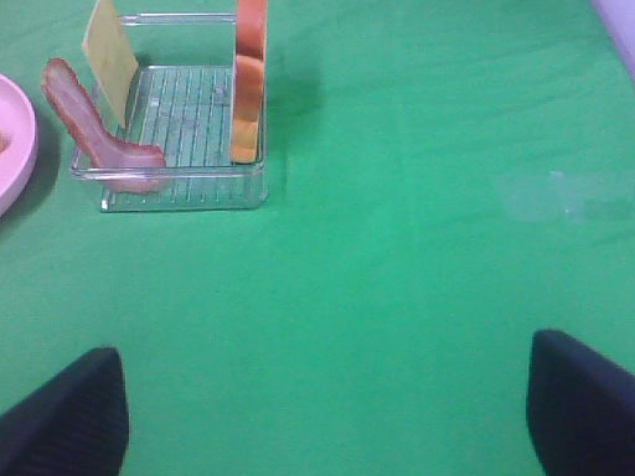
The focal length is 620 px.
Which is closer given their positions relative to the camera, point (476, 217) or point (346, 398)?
point (346, 398)

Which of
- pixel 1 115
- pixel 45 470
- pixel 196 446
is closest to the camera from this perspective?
pixel 45 470

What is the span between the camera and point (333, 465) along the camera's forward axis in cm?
34.2

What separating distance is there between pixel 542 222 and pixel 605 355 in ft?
0.345

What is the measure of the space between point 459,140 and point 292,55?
176 millimetres

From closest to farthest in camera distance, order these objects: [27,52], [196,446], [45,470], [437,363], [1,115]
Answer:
[45,470] → [196,446] → [437,363] → [1,115] → [27,52]

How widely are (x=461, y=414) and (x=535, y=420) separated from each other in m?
0.255

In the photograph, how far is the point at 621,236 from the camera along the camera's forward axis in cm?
44.4

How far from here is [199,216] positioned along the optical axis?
447 mm

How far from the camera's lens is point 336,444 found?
13.75 inches

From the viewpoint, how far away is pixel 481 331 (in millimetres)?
394

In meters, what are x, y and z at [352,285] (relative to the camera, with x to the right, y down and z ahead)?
(0.024, 0.032, 0.413)

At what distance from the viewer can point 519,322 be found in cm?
39.9

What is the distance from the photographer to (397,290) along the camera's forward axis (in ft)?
1.351

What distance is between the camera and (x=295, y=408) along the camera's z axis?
361 mm

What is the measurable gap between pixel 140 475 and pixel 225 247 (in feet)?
0.509

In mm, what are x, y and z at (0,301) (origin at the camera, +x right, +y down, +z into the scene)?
(-202, 41, 401)

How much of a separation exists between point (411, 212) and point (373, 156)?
6.2 cm

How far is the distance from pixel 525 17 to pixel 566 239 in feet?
0.904

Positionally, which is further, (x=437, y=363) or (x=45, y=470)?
(x=437, y=363)

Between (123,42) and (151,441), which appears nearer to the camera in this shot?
(151,441)

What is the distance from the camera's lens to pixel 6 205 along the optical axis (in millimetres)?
433

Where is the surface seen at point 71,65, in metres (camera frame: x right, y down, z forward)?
(-0.217, -0.153, 0.546)
